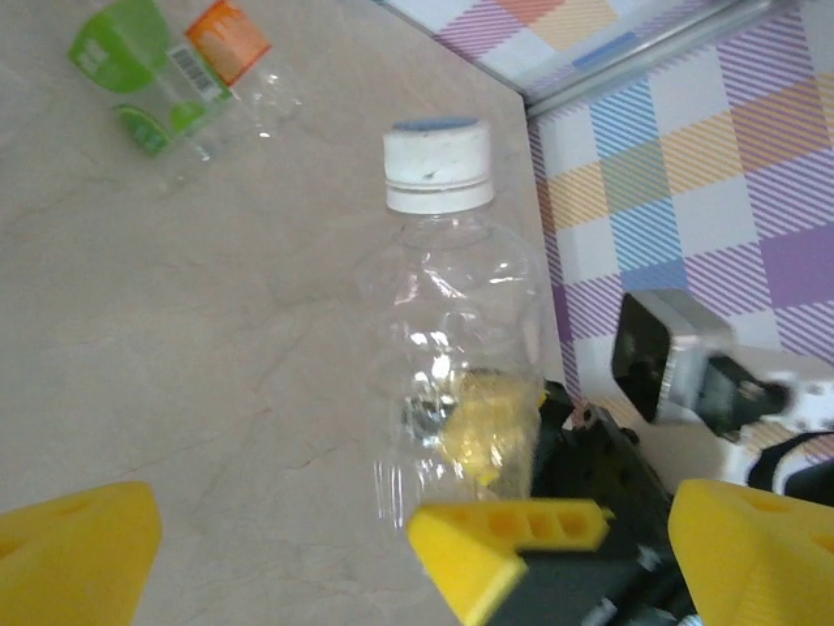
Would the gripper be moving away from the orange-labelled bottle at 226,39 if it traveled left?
no
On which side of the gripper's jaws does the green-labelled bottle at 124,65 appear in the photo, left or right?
left
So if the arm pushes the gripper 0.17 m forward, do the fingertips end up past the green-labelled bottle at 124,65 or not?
no
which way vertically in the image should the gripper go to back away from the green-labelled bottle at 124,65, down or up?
down
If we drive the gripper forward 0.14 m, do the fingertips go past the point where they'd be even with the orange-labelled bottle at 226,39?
no
